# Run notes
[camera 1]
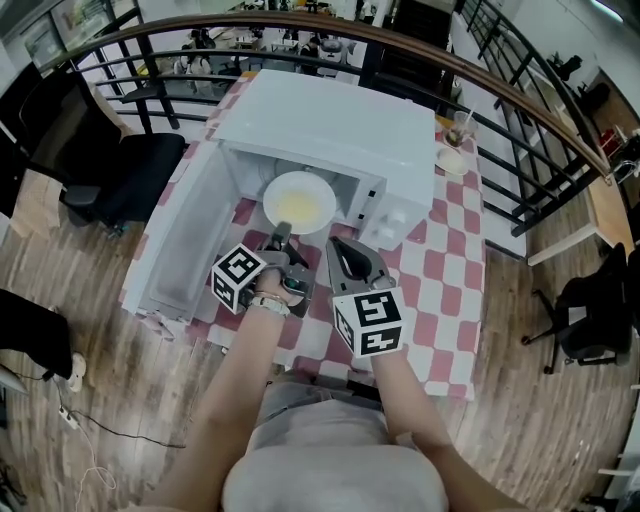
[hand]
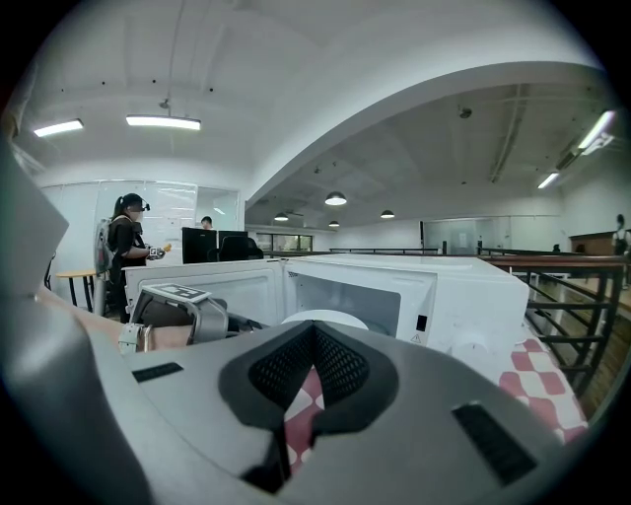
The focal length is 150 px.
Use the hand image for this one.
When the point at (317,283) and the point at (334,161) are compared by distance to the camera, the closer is the point at (317,283).
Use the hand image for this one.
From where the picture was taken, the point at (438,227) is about four hundred sixty-one centimetres away.
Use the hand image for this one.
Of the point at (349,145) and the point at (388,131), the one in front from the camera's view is the point at (388,131).
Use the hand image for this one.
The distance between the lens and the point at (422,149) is two hundred sixty-three centimetres.
